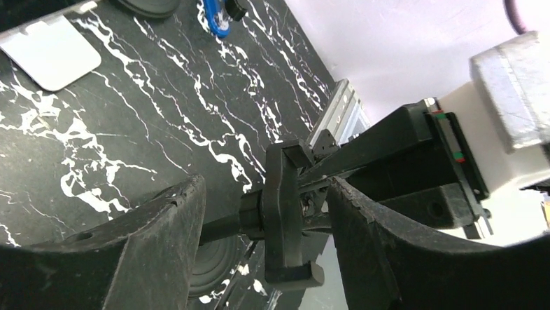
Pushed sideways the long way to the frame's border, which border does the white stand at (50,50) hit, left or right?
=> Right.
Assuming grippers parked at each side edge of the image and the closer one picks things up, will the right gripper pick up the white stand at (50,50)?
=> No.
